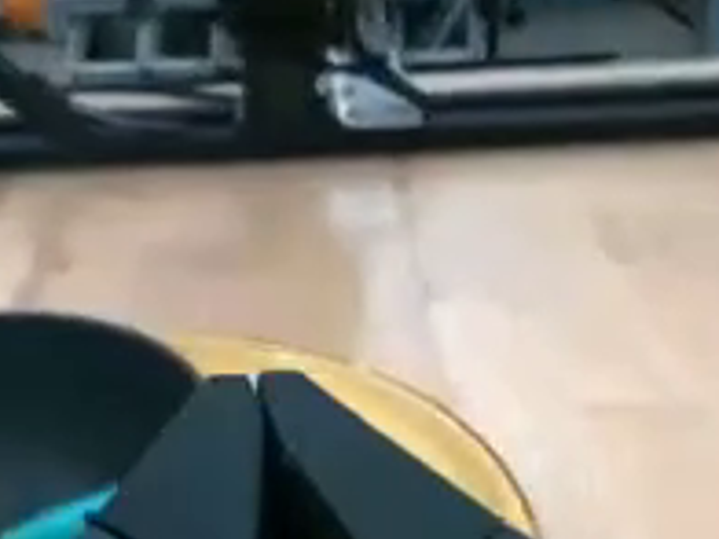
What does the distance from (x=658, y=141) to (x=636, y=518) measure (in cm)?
40.0

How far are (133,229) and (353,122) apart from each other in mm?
172

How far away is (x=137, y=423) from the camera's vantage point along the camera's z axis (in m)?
0.343

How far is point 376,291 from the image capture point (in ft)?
1.907

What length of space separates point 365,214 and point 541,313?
14.8 cm

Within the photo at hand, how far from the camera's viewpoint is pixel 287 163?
75.7 cm

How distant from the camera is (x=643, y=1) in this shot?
411.1cm

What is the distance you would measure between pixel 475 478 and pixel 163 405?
107 millimetres

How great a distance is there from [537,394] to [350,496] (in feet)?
1.384

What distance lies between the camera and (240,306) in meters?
0.569

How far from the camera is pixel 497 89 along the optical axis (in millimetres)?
820

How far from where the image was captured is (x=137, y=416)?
34.4 centimetres

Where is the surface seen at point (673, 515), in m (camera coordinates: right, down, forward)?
(0.100, 0.081, 0.422)

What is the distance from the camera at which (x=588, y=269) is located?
23.85 inches

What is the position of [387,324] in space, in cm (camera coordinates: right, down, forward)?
(0.9, 2.5, 55.3)

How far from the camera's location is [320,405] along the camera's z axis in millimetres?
98

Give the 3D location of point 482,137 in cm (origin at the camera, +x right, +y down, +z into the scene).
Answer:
(7.2, -8.3, 76.9)
